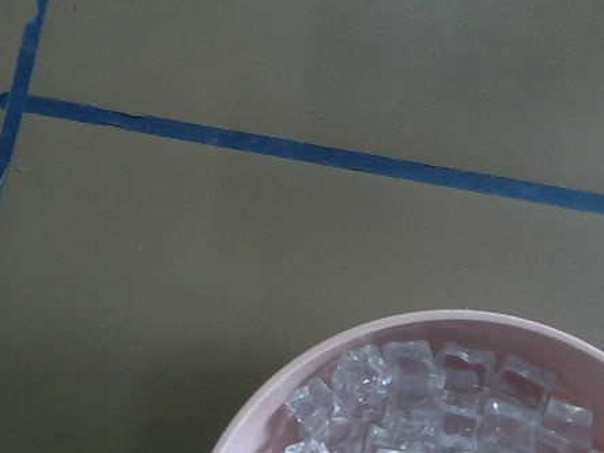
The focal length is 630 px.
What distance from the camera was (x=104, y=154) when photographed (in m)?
0.350

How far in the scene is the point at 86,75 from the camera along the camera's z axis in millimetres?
355

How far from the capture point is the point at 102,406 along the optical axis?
33.9cm

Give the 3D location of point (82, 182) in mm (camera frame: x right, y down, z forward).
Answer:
(-120, -24, 350)

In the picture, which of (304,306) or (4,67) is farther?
(4,67)

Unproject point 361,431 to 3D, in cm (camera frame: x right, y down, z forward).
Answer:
(2.6, 9.1, 27.6)

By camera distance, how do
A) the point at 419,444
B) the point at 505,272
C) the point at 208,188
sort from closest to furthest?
the point at 419,444 → the point at 505,272 → the point at 208,188

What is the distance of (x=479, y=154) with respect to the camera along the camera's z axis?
0.328 meters

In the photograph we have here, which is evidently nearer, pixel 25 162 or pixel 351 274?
pixel 351 274

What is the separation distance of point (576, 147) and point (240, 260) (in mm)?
186

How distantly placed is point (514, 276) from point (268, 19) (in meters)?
0.191

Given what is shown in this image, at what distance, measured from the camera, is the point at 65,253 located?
348 millimetres

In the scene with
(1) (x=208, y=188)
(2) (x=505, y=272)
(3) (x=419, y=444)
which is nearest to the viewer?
(3) (x=419, y=444)

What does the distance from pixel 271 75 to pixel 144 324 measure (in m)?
0.151

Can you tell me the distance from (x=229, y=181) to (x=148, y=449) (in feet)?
0.484

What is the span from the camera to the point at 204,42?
0.349 metres

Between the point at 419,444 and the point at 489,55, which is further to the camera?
the point at 489,55

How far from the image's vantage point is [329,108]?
339mm

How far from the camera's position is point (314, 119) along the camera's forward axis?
33.9 cm

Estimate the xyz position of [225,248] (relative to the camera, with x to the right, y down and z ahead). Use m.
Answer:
(-0.041, 0.012, 0.339)

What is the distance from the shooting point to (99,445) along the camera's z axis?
1.105ft

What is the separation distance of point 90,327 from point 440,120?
0.218 m

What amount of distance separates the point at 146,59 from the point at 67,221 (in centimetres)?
9.9
